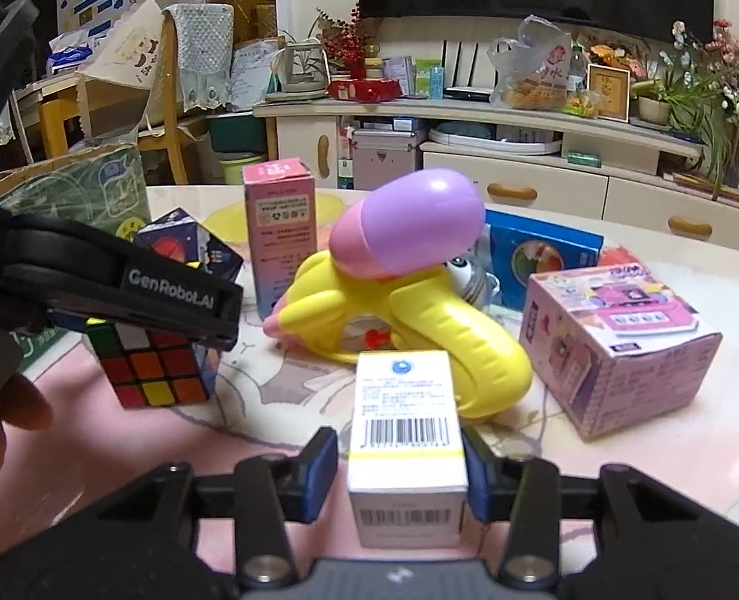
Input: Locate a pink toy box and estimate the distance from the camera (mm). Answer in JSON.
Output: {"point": [617, 344], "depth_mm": 146}
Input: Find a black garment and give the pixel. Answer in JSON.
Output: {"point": null}
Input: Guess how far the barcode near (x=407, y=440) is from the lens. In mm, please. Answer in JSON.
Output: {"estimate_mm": 104}
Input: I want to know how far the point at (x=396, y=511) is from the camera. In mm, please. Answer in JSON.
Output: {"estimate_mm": 97}
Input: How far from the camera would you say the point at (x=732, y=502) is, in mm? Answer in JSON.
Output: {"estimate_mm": 120}
